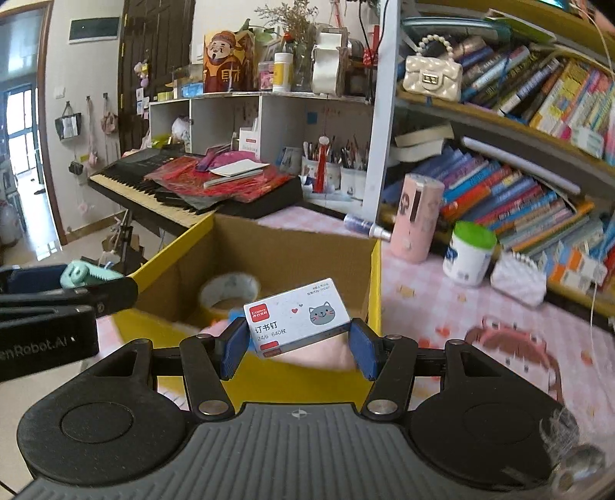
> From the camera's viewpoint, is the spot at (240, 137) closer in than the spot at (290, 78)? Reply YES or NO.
NO.
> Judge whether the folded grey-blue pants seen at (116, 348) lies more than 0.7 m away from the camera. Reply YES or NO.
Not in view.
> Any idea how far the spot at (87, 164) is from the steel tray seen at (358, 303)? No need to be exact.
Not in this picture.
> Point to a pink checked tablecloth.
(442, 303)
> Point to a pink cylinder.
(416, 217)
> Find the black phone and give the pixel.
No black phone visible.
